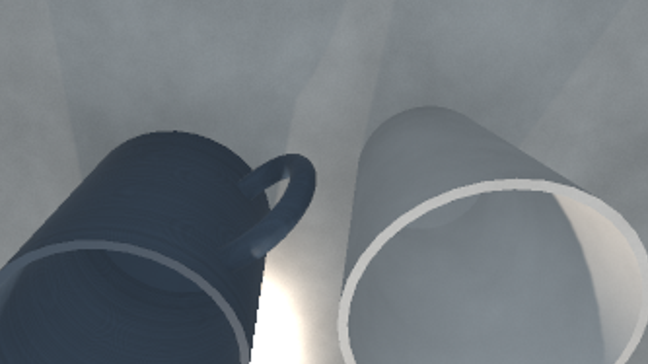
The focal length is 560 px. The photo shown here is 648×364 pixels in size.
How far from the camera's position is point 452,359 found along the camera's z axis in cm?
20.5

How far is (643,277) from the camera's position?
15.7cm

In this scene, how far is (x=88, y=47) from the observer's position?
0.24 meters

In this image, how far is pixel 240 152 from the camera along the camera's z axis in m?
0.26

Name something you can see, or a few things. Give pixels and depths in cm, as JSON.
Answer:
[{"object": "cup", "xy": [481, 277], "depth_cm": 23.6}, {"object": "mug", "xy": [137, 300], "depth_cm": 27.3}]

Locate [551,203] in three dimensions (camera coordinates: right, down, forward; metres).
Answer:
(0.083, 0.008, 0.203)

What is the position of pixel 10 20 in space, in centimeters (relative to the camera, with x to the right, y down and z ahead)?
(-13.1, -6.7, 23.7)

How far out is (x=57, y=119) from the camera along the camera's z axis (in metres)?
0.26

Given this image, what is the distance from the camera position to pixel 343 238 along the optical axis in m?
0.28

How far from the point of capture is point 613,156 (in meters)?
0.27

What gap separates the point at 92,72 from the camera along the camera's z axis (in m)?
0.25
